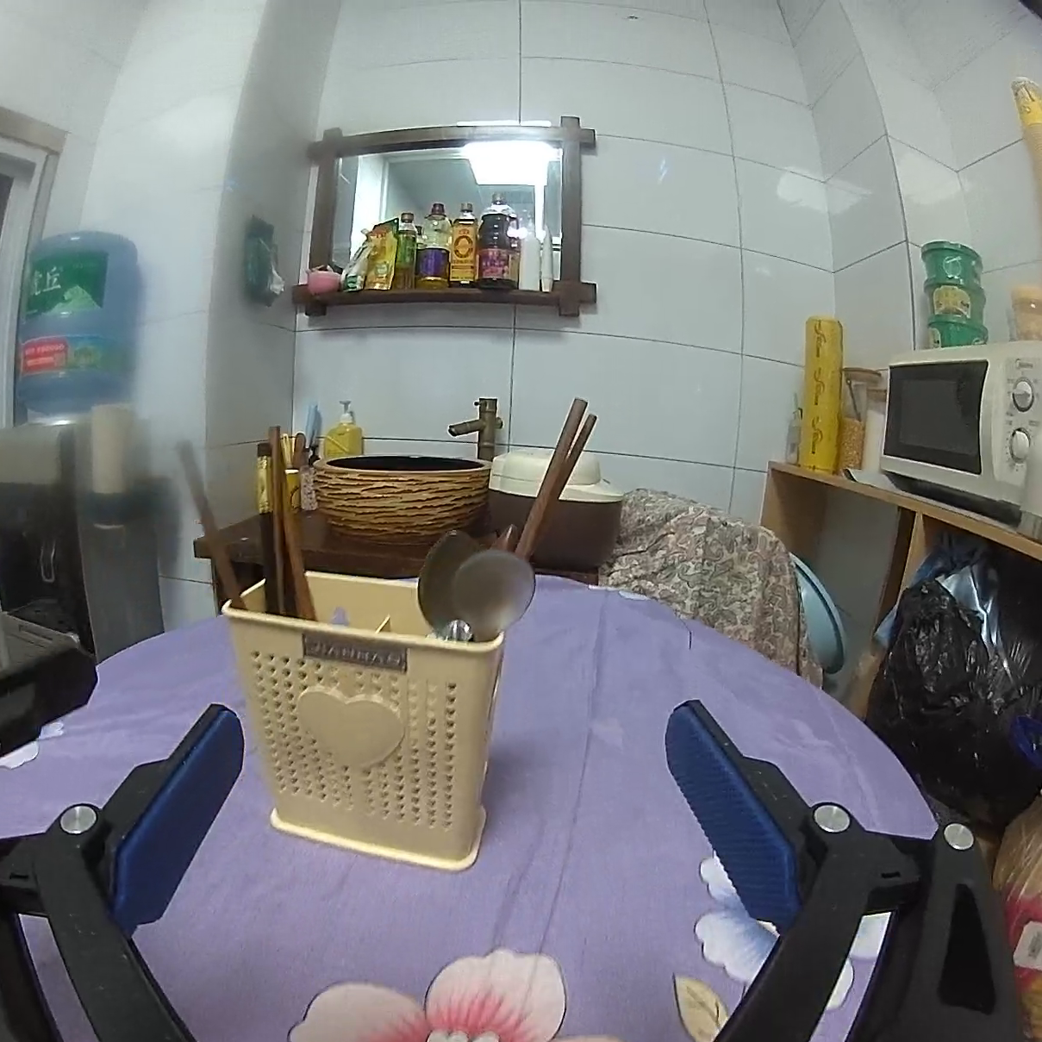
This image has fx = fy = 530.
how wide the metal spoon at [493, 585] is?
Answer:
Approx. 37 mm.
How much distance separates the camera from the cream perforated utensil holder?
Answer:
Approx. 248 mm.
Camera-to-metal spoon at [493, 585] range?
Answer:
Approx. 223 mm.
